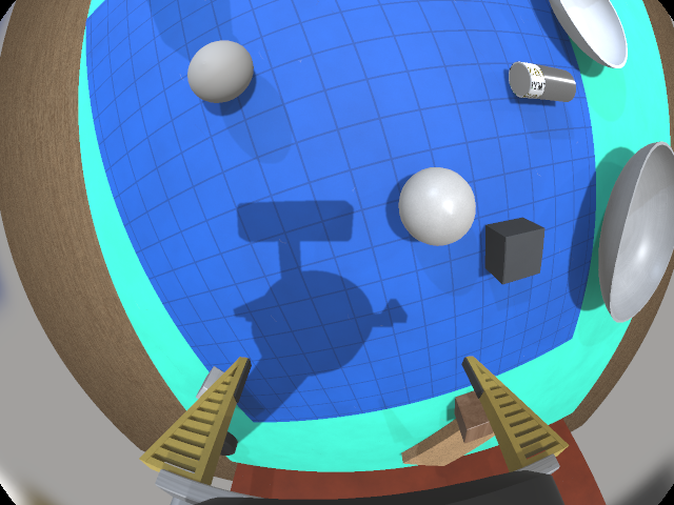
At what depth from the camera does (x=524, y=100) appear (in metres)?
0.126

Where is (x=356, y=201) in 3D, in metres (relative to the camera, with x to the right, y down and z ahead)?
(0.013, -0.033, 0.161)

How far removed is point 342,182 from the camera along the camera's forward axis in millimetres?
157

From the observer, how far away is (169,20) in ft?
0.345

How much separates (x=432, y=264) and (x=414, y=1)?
7.54 inches

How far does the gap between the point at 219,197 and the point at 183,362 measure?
19.7 cm

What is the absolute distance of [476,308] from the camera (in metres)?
0.191

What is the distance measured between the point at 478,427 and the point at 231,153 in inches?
13.35

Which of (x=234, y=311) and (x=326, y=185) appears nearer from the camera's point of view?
(x=326, y=185)

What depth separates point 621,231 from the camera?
106 millimetres

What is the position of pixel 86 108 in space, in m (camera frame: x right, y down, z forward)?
(-0.235, -0.135, 0.127)

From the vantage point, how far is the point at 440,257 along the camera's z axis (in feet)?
0.571

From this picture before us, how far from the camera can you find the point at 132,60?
0.115m

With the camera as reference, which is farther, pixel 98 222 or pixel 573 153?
pixel 98 222

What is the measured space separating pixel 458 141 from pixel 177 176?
19.7 cm

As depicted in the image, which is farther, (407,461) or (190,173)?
(407,461)

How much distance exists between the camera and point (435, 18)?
0.109m
